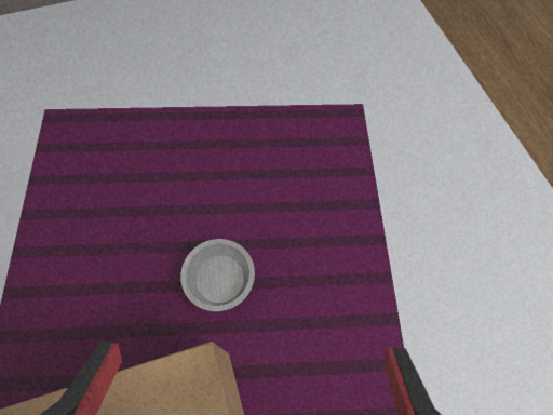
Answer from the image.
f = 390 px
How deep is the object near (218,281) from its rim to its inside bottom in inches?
0.7

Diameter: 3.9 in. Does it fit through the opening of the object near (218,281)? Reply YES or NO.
NO

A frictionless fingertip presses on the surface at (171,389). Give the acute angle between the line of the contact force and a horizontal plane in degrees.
90

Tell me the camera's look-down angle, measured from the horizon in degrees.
66

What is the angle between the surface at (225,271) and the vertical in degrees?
90

